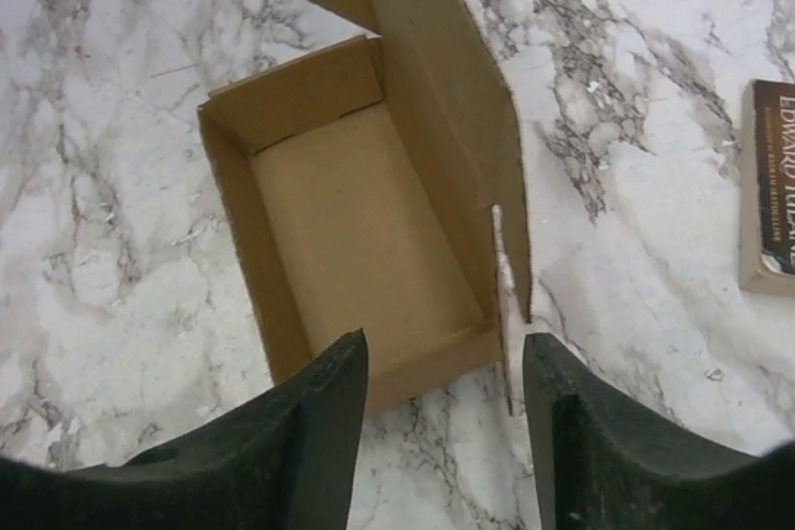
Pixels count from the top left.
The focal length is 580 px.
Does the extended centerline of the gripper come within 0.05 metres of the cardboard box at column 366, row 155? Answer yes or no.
No.
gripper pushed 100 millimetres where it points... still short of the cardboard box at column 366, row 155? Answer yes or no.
Yes.
